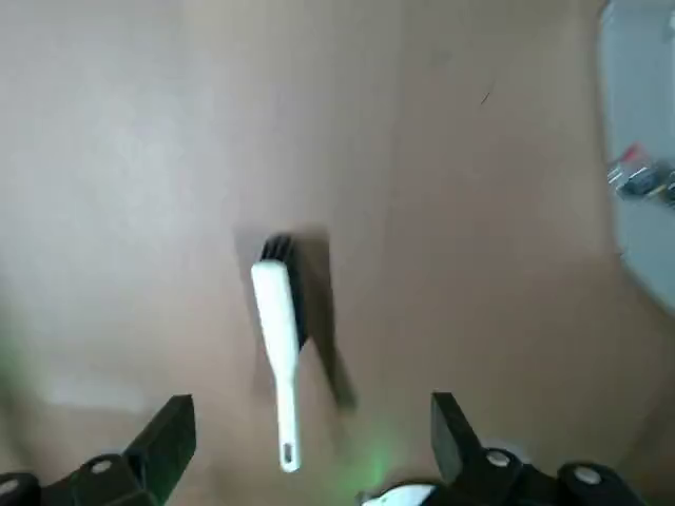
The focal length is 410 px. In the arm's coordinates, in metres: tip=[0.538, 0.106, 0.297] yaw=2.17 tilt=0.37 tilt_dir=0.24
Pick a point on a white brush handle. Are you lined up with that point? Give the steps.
White brush handle: pixel (289, 442)
Going straight down, the gripper lands at: (370, 179)
Gap right in the picture ≈ -0.086 m
Gap up in the picture ≈ -0.305 m
Picture right, in the arm's axes = (cos(yaw), sin(yaw)) = (cos(2.17), sin(2.17)) = (-0.564, 0.826)
Picture up, in the arm's axes = (-sin(yaw), cos(yaw)) = (-0.826, -0.564)
Move = gap right · picture right + gap up · picture up = -0.086 · (-0.564, 0.826) + (-0.305) · (-0.826, -0.564) = (0.300, 0.101) m
Goal = tip + move = (0.538, 0.106) + (0.300, 0.101) = (0.838, 0.207) m
Length of the move = √(0.300² + 0.101²) = 0.317 m
Lined up (within 0.02 m)? 0.317 ≥ 0.02, so no
